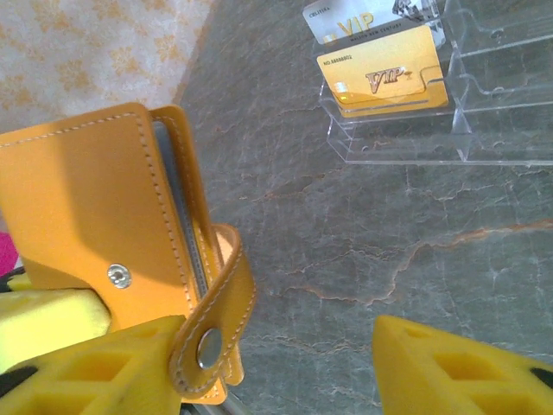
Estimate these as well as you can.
Estimate depth: the gold card at pixel (380,73).
[A] 23 cm
[B] 11 cm
Answer: [A]
What's the distance to the grey-blue sleeves at pixel (183,216) from the camera position?
[A] 17 cm
[B] 4 cm
[C] 11 cm
[D] 7 cm
Answer: [C]
Of the point at (264,43) and the silver card at pixel (346,22), which has the smaller depth?
[A] the silver card at pixel (346,22)
[B] the point at (264,43)
Answer: [A]
For this image, determine the depth of the point at (281,218).
[A] 59 cm
[B] 33 cm
[C] 105 cm
[D] 18 cm
Answer: [B]
depth of the point at (466,354)
[A] 7 cm
[B] 14 cm
[C] 5 cm
[D] 10 cm
Answer: [A]
Measure how far the grey-blue sleeves at pixel (183,216) and the gold card at pixel (380,73) are from each other.
[A] 18 cm
[B] 11 cm
Answer: [A]
Which of the two, the point at (123,267) or the point at (290,200), is further from the camera?
[A] the point at (290,200)
[B] the point at (123,267)
Answer: [A]
Depth to the point at (341,103), please.
[A] 27 cm
[B] 13 cm
[C] 6 cm
[D] 57 cm
Answer: [A]
